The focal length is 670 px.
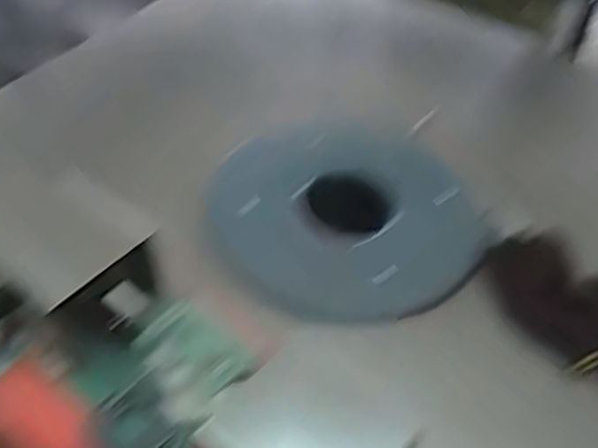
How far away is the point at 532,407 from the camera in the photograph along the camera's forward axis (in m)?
0.61

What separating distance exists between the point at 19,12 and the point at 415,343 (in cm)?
109.1

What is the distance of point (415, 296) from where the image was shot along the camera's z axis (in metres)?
0.69

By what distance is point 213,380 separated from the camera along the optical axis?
55.5 cm

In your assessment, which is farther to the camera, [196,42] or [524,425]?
[196,42]

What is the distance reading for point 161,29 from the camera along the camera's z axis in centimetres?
107.4

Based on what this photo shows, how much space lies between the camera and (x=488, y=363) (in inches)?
25.34

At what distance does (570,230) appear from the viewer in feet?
3.32

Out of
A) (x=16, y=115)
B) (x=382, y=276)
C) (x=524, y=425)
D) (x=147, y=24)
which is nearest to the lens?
(x=524, y=425)

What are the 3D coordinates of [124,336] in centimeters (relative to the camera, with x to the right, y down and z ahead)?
(-15.6, 10.1, 60.6)

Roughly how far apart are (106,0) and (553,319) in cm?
132.9

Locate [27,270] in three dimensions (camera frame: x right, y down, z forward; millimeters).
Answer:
(-266, 46, 667)

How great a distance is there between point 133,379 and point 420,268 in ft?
1.01

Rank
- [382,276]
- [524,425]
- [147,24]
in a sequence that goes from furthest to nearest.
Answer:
[147,24] > [382,276] > [524,425]

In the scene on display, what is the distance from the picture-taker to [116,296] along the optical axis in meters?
0.60

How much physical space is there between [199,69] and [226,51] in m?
0.06

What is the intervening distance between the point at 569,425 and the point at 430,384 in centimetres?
12.8

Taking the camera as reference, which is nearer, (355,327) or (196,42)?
(355,327)

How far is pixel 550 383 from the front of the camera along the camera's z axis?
0.63 meters

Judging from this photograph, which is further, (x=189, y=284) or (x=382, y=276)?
(x=382, y=276)

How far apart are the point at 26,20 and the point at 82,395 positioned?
1.00 m

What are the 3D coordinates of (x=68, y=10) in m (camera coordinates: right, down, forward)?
(-0.501, -0.466, 1.479)

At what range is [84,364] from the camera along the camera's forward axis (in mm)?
599
